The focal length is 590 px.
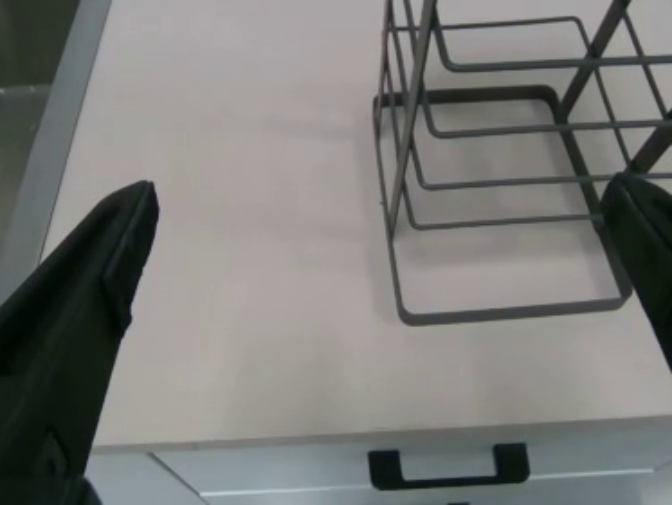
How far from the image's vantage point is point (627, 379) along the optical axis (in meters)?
0.280

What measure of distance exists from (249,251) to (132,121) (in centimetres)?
12.9

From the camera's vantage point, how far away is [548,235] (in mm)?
324

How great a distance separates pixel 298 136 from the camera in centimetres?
36.7

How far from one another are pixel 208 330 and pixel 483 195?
0.564 ft

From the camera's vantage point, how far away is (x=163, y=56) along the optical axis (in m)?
0.407

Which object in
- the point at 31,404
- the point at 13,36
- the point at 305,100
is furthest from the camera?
the point at 13,36

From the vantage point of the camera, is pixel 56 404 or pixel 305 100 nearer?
pixel 56 404

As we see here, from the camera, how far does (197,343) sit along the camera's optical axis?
0.969 feet

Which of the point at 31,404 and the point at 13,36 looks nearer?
the point at 31,404

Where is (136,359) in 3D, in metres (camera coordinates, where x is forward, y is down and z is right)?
(0.292, 0.053, -0.099)

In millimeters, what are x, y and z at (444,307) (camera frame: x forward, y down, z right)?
(302, 28, 55)

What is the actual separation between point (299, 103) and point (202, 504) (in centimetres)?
35.4

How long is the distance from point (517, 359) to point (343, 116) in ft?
0.613

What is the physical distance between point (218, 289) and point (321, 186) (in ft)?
0.284

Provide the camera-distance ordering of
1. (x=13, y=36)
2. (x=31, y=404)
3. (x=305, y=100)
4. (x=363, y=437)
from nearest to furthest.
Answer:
(x=31, y=404), (x=363, y=437), (x=305, y=100), (x=13, y=36)

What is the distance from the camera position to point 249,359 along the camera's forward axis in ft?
0.952

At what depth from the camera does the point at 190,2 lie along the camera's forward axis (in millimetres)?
441

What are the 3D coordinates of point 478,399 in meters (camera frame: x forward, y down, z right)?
(0.277, 0.069, 0.067)

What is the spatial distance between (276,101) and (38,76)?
1.193 feet

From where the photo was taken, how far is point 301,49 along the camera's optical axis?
413mm

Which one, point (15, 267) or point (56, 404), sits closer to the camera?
point (56, 404)

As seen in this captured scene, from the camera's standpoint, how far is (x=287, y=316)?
0.302 meters
